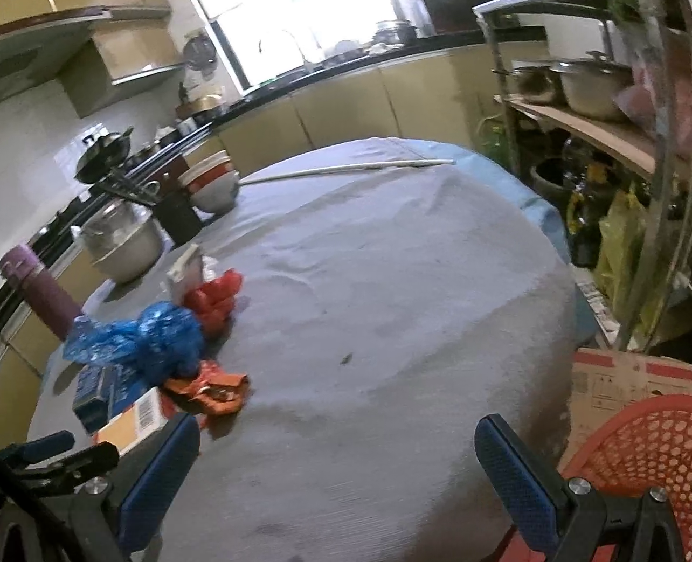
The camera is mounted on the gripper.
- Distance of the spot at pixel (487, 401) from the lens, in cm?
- Approx. 17.2 centimetres
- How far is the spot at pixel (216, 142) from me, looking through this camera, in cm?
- Approx. 147.9 centimetres
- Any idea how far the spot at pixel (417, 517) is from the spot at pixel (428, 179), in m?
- Approx. 0.388 metres
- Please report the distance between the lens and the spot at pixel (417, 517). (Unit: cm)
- Approx. 13.6 centimetres
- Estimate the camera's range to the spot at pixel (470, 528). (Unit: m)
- Approx. 0.131 metres
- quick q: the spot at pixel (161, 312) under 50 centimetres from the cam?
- Yes
